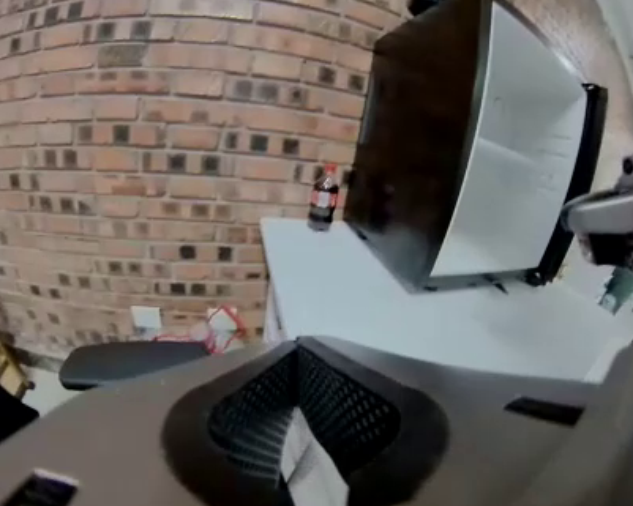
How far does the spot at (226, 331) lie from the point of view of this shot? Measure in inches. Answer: That's 29.0 inches.
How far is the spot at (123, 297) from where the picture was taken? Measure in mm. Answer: That's 574 millimeters.
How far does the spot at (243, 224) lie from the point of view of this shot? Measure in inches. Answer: It's roughly 23.0 inches from the lens.
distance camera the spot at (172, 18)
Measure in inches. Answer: Around 11.6 inches.
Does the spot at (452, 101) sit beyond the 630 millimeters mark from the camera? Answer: no
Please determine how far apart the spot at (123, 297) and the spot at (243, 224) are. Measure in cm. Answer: The distance is about 43.4 centimeters.
